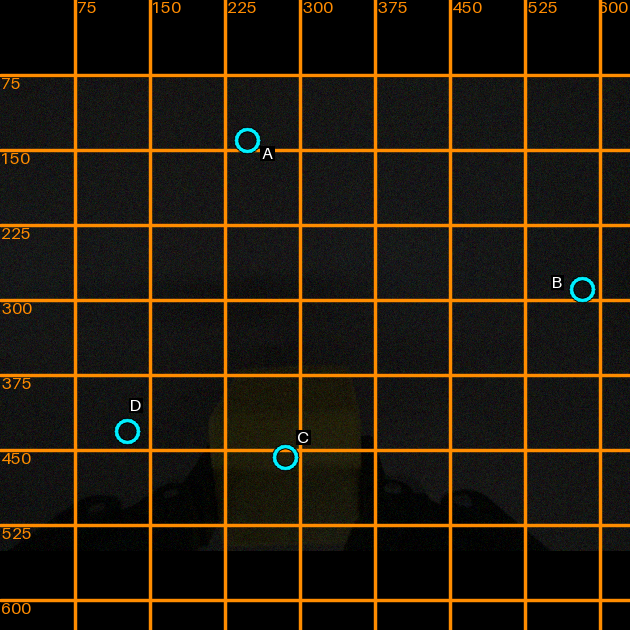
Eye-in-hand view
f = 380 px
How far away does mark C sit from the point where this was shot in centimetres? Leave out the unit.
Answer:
12.0
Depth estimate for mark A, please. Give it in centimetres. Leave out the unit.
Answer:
25.0
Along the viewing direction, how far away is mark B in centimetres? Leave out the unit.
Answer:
25.2
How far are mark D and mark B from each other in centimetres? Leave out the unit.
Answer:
33.0
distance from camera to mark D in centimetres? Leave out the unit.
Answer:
27.1
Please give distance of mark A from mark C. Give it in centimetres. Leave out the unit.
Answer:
20.9
